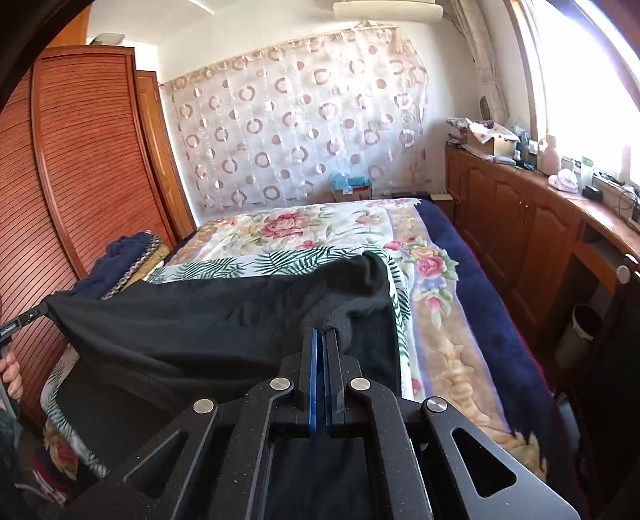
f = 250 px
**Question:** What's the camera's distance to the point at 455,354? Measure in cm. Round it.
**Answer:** 51 cm.

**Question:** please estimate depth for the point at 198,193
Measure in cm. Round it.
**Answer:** 216 cm.

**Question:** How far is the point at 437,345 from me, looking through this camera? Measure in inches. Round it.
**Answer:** 21 in.

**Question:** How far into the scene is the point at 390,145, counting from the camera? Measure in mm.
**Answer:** 1767 mm.

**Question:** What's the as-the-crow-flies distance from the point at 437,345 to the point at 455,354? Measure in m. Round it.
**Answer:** 0.05 m.

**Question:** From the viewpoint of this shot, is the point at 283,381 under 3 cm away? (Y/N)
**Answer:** N.

